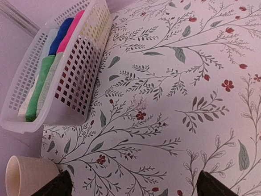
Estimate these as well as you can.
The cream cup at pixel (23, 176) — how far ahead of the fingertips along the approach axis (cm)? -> The cream cup at pixel (23, 176) is 5.1 centimetres ahead.
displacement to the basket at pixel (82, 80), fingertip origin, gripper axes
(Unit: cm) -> That's 8.5 centimetres left, 2.2 centimetres up and 16.8 centimetres forward.
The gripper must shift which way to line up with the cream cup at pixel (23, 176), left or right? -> My answer: left.
